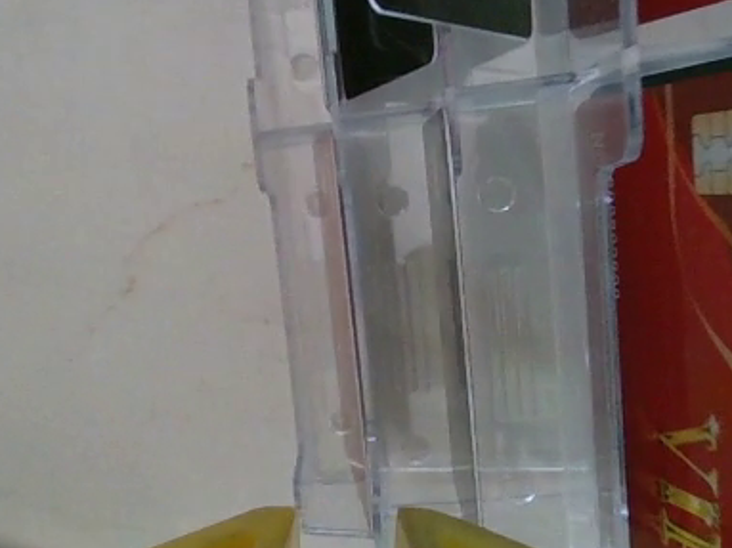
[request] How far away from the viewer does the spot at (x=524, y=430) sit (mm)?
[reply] 197 mm
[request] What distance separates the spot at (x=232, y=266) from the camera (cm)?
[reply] 21.4 cm
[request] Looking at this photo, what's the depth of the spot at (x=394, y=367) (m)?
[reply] 0.206 m
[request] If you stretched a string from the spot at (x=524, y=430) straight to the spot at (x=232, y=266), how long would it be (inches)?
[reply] 3.6 in
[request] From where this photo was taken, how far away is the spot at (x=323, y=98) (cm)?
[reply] 20.0 cm
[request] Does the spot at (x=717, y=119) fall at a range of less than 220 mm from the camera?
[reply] yes
